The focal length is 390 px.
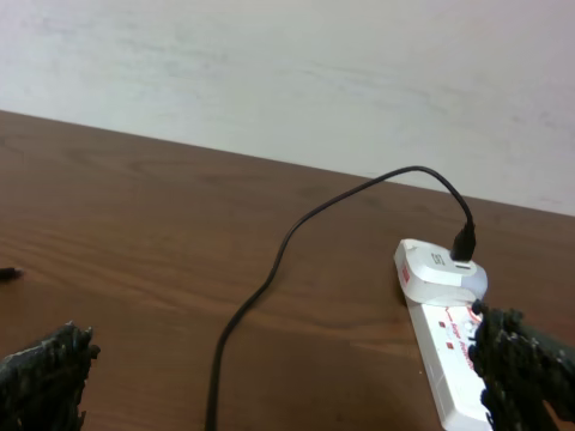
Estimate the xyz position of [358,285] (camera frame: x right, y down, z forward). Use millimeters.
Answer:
(68, 67, 378)

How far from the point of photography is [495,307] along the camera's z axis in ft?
1.259

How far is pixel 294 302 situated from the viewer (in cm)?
34.5

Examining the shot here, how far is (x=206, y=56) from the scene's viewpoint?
1.777ft

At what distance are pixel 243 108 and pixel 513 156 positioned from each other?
1.335 feet

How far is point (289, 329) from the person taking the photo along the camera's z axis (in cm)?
31.7

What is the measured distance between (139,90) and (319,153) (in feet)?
0.947

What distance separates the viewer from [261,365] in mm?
283

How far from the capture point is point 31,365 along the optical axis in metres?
0.074

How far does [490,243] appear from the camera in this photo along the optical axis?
48.4 centimetres

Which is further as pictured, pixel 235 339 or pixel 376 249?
pixel 376 249

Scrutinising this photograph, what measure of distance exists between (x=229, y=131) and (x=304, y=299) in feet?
1.106

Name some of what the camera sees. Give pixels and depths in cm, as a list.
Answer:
- socket [443,347]: 29.1 cm

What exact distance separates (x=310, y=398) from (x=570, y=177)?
55.6 centimetres

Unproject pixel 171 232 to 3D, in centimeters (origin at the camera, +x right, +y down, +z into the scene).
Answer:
(-12.2, 1.8, 40.5)

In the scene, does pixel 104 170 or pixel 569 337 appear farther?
pixel 104 170

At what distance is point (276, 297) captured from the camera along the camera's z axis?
0.346 m
